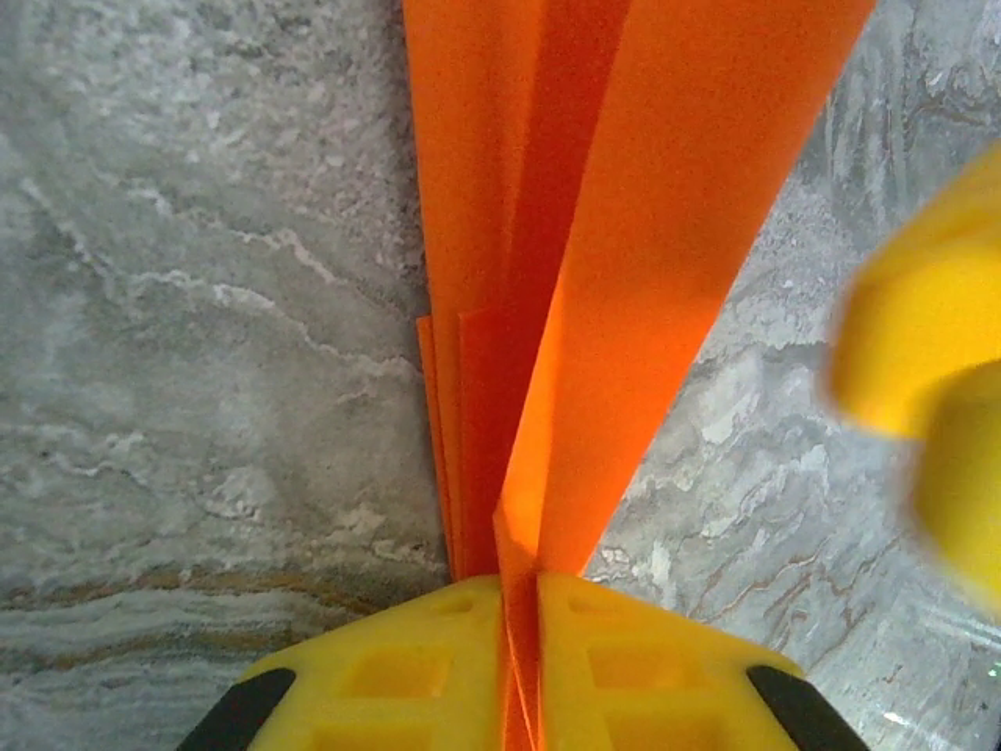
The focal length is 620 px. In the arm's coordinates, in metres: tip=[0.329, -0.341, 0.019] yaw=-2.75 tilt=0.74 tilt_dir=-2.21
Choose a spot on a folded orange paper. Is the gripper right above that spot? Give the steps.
Folded orange paper: at (626, 237)
Where the gripper would land: (504, 599)
Offset right in the picture ~ 0.012 m
Offset up in the picture ~ 0.055 m
Picture right, in the arm's axes = (cos(yaw), sin(yaw)) = (cos(-2.75), sin(-2.75)) = (-0.924, -0.382)
Picture up, in the arm's axes = (-sin(yaw), cos(yaw)) = (0.382, -0.924)
Move = offset right * picture right + offset up * picture up = 0.012 * (-0.924, -0.382) + 0.055 * (0.382, -0.924) = (0.010, -0.055) m
Goal = tip + move = (0.329, -0.341) + (0.010, -0.055) = (0.339, -0.396) m
Length of the move = sqrt(0.010**2 + (-0.055)**2) = 0.056 m
Lined up (within 0.02 m)? 0.056 >= 0.02, so no
